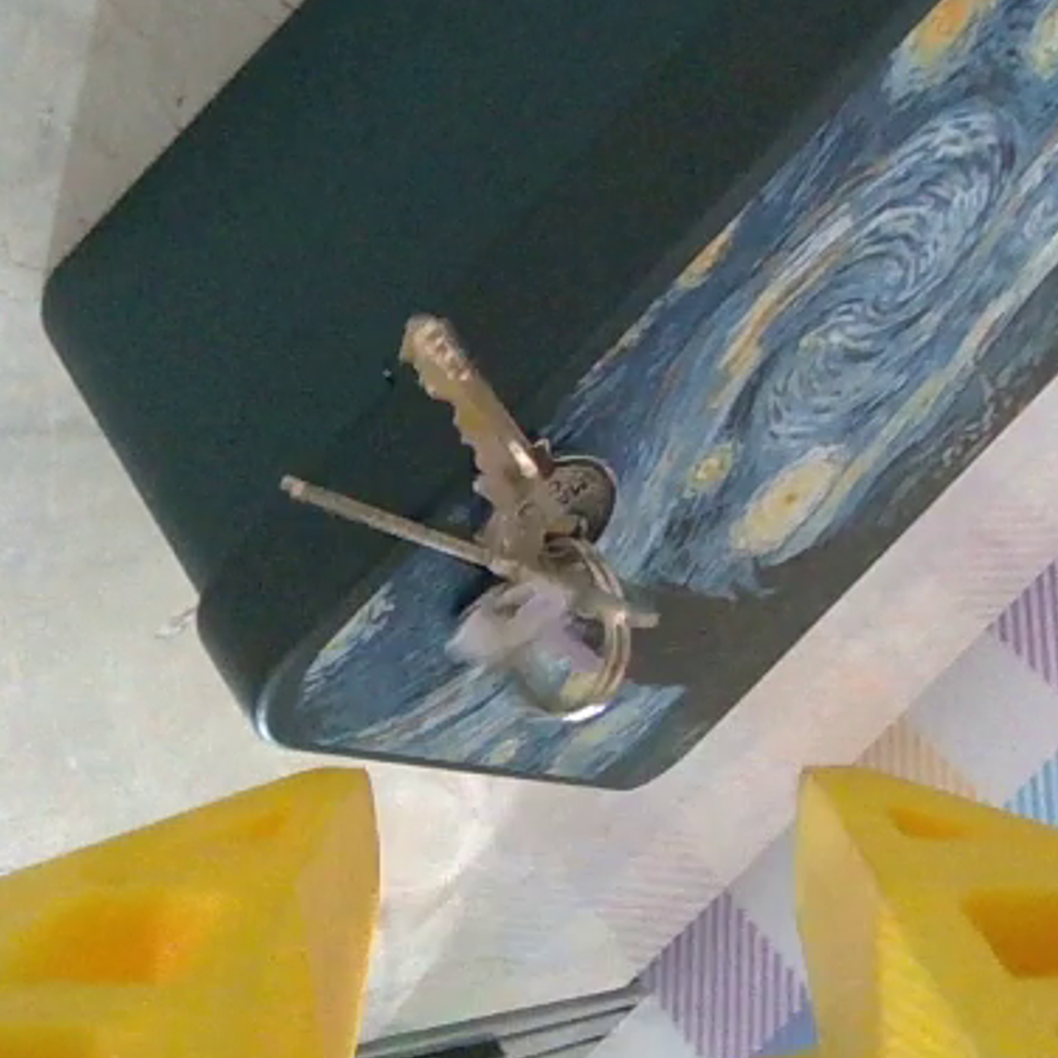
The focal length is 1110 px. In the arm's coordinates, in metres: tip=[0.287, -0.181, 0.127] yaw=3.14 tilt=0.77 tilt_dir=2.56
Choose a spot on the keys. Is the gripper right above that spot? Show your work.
Keys: at (496, 502)
Spot straight below the gripper: (319, 505)
Offset right in the picture ~ 0.015 m
Offset up in the picture ~ -0.002 m
Picture right, in the arm's axes = (cos(yaw), sin(yaw)) = (cos(3.14), sin(3.14)) = (-1.000, 0.002)
Picture up, in the arm's axes = (-sin(yaw), cos(yaw)) = (-0.002, -1.000)
Move = offset right * picture right + offset up * picture up = 0.015 * (-1.000, 0.002) + (-0.002) * (-0.002, -1.000) = (-0.015, 0.002) m
Target = tip + move = (0.287, -0.181) + (-0.015, 0.002) = (0.272, -0.179) m
Length of the move = sqrt((-0.015)**2 + 0.002**2) = 0.015 m
Lined up (within 0.02 m)? 0.015 < 0.02, so yes
